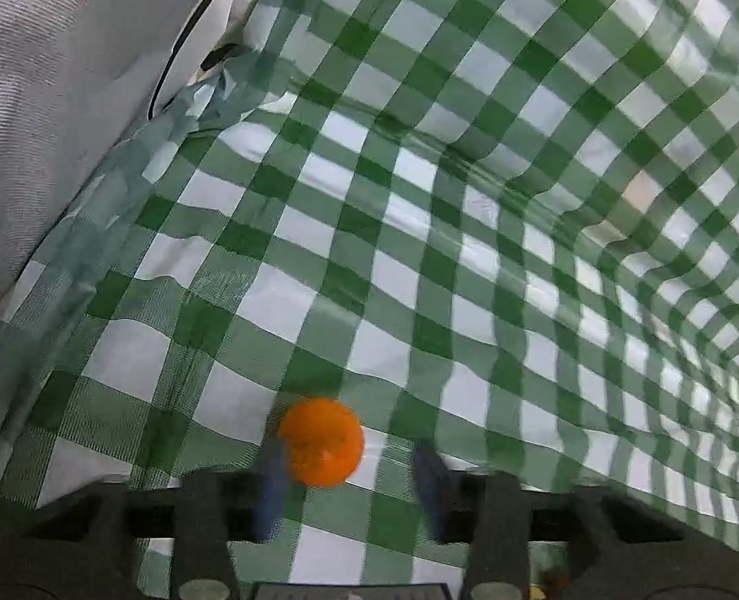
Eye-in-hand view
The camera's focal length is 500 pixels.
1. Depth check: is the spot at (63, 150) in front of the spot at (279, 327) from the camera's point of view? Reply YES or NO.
YES
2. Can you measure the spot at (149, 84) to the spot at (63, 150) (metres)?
0.094
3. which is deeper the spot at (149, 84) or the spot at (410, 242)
spot at (410, 242)
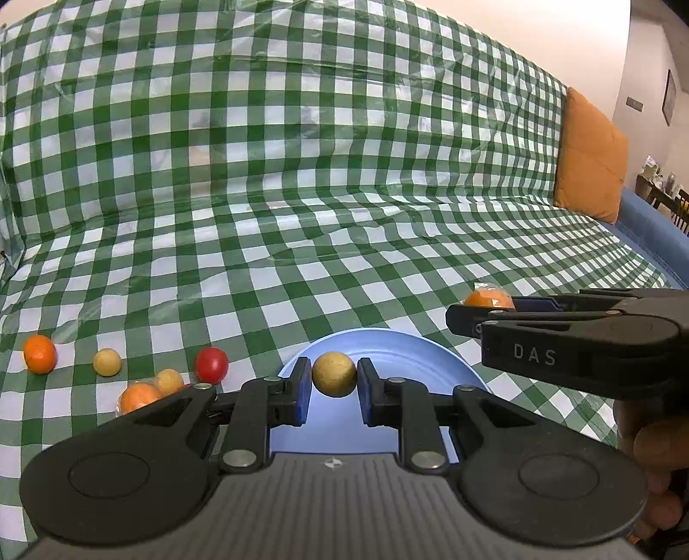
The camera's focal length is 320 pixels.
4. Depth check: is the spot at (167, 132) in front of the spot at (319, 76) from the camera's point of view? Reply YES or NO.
YES
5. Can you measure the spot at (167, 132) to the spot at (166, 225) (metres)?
0.146
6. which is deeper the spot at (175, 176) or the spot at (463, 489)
spot at (175, 176)
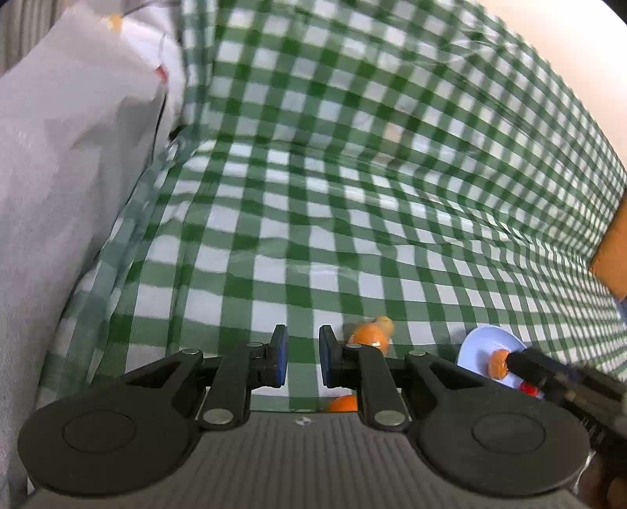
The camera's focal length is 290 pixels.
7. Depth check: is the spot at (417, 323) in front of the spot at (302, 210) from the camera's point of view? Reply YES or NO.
YES
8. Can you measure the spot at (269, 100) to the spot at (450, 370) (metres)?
0.453
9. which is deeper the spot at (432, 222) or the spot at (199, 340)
spot at (432, 222)
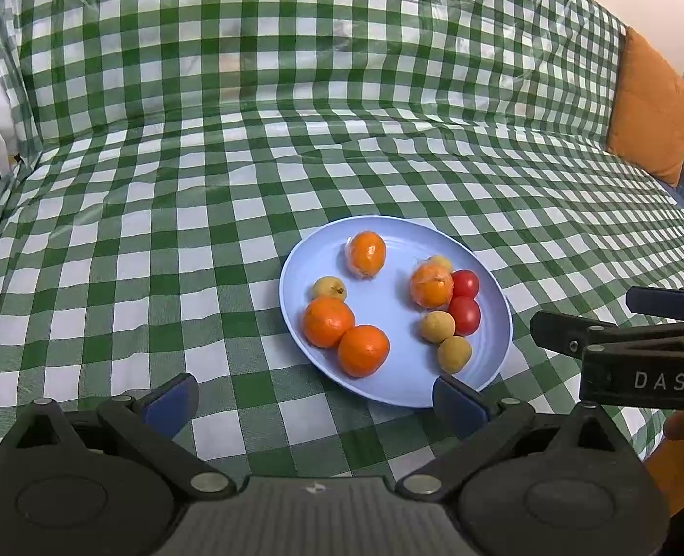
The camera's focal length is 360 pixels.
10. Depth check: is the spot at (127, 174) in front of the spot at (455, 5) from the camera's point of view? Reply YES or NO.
YES
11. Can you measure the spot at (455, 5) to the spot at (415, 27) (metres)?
0.109
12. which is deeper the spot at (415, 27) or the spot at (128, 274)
spot at (415, 27)
